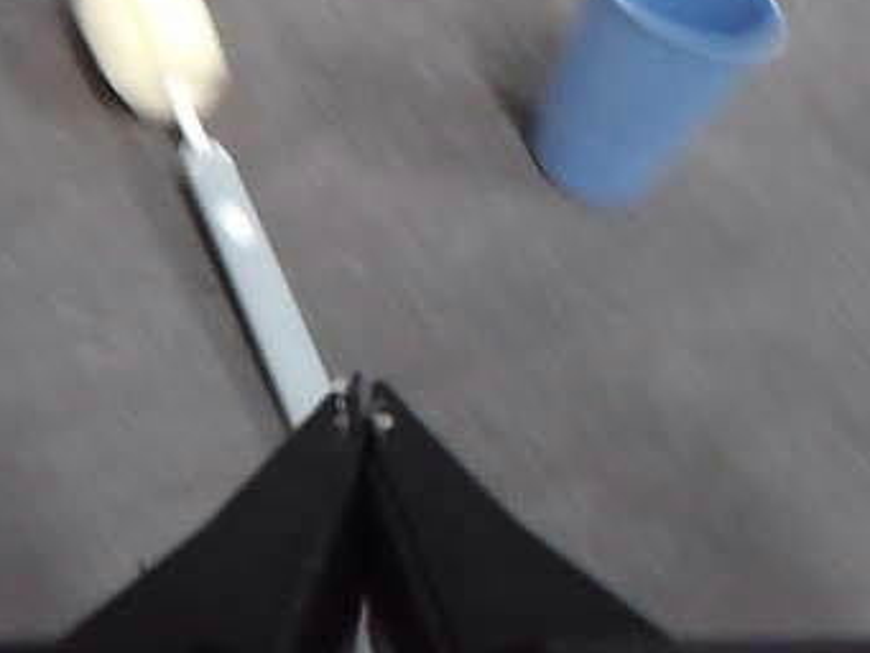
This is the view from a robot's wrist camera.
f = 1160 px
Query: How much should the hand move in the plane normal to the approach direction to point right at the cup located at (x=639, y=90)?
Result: To line the gripper up with the cup located at (x=639, y=90) in its own frame, it should move 11.2 centimetres to the right and 5.6 centimetres down.
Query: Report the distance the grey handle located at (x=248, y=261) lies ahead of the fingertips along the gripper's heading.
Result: Close to 30.0 centimetres.
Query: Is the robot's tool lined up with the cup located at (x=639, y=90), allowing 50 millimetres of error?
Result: No
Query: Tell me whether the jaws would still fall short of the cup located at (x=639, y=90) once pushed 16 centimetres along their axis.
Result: Yes
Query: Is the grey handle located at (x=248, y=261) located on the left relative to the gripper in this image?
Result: Yes
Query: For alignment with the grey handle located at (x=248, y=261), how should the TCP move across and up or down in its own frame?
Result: It's 4.4 centimetres to the left and 11.0 centimetres down.
